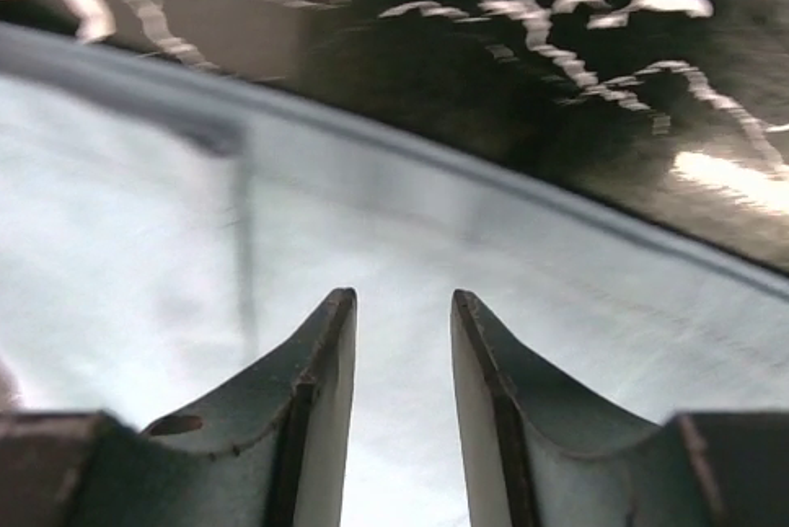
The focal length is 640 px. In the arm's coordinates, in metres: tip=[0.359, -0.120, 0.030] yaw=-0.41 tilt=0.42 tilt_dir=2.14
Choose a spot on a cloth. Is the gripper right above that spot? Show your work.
Cloth: pixel (93, 230)
Where the gripper would land: (430, 250)
Gap right in the picture ≈ -0.105 m
Gap up in the picture ≈ -0.013 m, ignoring height (the point only appears above the landing spot because of the viewpoint)
Picture right, in the arm's axes = (cos(yaw), sin(yaw)) = (cos(-0.41), sin(-0.41)) = (0.917, -0.399)
Picture up, in the arm's axes = (-sin(yaw), cos(yaw)) = (0.399, 0.917)
Move = gap right · picture right + gap up · picture up = -0.105 · (0.917, -0.399) + (-0.013) · (0.399, 0.917) = (-0.101, 0.030) m
Target = tip + move = (0.359, -0.120) + (-0.101, 0.030) = (0.258, -0.090) m
Distance to move = √((-0.101)² + 0.030²) = 0.105 m
Lined up (within 0.02 m)? 0.105 ≥ 0.02, so no
